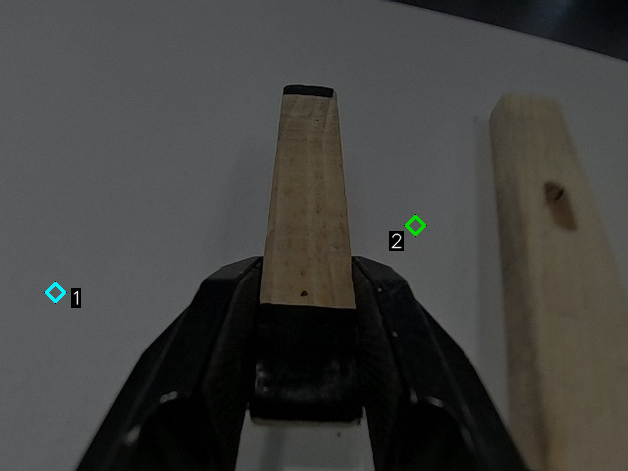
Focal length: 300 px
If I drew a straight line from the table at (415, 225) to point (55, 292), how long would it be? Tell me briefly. roughly 16 cm
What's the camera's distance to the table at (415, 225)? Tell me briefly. 15 cm from the camera.
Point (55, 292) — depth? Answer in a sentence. It's 12 cm away.
